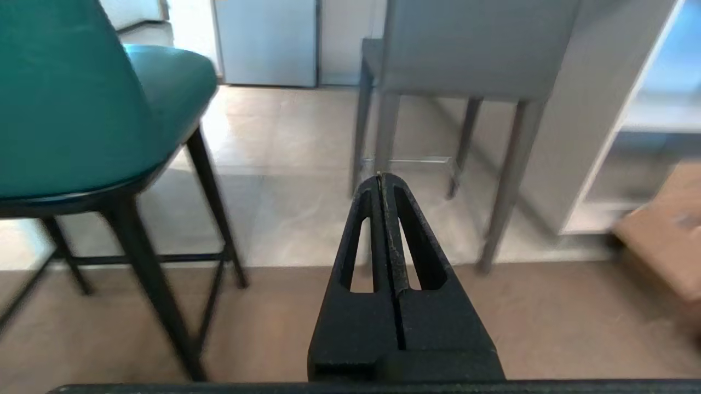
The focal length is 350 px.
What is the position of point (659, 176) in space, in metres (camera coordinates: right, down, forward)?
(1.208, -0.082, 1.363)

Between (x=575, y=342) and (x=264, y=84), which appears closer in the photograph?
(x=575, y=342)

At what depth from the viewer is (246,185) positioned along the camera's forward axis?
1399 millimetres

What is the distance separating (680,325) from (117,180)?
4.429 feet

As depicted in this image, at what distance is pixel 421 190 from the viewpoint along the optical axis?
1.456 metres

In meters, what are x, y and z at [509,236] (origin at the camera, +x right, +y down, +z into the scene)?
(0.555, 0.137, 1.232)

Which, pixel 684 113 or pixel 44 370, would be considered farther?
pixel 684 113

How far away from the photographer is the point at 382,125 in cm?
79.8

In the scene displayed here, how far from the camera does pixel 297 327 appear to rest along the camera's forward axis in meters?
0.882

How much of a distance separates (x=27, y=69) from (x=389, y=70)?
59.0cm

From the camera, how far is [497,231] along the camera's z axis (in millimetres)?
966

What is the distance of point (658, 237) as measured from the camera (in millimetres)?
974

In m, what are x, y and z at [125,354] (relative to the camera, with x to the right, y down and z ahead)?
(-0.517, 0.359, 0.794)

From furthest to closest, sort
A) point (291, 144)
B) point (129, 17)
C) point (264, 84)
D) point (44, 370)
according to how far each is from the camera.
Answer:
point (129, 17) → point (264, 84) → point (291, 144) → point (44, 370)

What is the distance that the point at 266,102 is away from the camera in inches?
86.61

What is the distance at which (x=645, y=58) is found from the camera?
0.814 m

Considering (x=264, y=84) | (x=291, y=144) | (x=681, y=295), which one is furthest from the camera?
(x=264, y=84)

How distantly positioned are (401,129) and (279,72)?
1.002 metres

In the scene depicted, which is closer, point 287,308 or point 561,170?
point 287,308

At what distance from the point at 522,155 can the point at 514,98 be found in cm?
15.0

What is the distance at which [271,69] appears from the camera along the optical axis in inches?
93.31

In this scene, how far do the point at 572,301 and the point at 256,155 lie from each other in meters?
1.335

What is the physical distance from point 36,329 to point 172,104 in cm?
77.7
